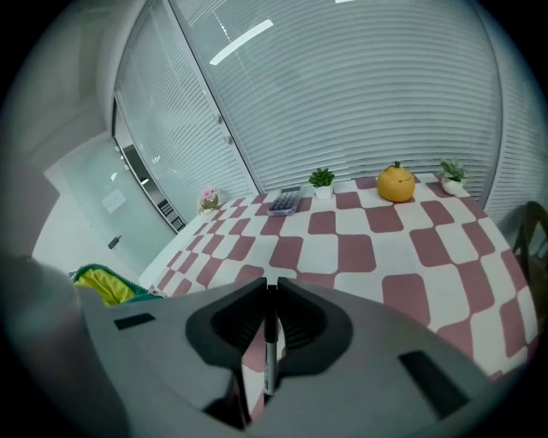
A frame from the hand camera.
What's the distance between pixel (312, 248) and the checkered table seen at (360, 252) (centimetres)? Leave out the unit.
9.0

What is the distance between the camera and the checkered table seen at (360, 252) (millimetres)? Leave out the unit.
202

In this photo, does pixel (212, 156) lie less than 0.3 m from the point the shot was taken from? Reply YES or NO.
NO

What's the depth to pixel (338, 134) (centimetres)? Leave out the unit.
34.7

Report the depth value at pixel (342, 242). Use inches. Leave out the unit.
9.2

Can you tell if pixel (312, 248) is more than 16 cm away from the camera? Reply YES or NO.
YES

